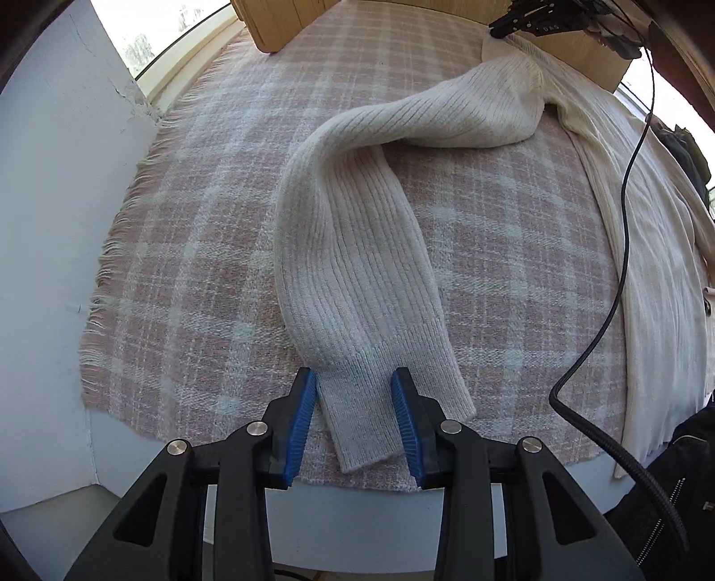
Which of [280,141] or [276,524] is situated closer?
[276,524]

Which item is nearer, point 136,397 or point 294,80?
point 136,397

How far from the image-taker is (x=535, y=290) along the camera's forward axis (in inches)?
5.31

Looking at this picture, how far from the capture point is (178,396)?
11.9 cm

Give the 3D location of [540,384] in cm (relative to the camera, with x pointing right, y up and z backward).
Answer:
(10.4, -4.5, -12.3)

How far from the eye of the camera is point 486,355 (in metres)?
0.13

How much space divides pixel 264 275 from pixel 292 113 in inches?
4.99

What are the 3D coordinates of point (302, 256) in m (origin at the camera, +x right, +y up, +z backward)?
(-0.024, 0.021, -0.124)

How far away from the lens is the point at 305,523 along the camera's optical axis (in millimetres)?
100

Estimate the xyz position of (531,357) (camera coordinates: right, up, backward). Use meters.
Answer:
(0.098, -0.030, -0.126)

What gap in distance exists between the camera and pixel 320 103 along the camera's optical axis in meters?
0.16

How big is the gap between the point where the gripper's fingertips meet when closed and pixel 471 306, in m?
0.07

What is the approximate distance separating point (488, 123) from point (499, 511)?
0.24 meters

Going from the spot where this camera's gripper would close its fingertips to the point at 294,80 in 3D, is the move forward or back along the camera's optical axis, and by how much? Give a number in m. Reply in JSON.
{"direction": "forward", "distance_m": 0.042}

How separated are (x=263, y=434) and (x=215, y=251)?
10.5 cm

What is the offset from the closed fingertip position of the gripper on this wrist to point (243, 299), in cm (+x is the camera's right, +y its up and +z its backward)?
(-5.5, 3.6, 0.0)

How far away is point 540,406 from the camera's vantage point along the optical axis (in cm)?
12.0

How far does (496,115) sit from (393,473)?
23.7 cm

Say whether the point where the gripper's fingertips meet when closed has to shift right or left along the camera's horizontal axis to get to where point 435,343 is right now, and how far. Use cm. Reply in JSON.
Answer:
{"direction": "right", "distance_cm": 3.8}

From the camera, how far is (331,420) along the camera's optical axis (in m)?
0.11

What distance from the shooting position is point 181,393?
119 millimetres

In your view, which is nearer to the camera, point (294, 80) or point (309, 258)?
point (309, 258)

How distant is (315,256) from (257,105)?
0.491 feet

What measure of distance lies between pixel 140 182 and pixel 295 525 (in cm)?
24.3

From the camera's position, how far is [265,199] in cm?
14.3
